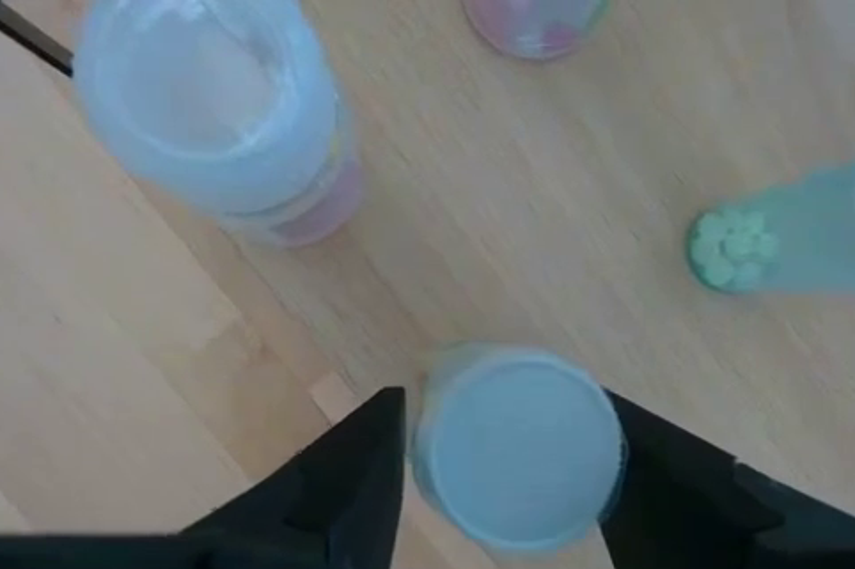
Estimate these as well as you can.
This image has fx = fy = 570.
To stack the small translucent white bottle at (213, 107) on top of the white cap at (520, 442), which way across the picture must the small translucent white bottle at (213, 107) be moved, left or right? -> right
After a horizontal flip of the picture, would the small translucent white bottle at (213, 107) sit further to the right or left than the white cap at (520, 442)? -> right
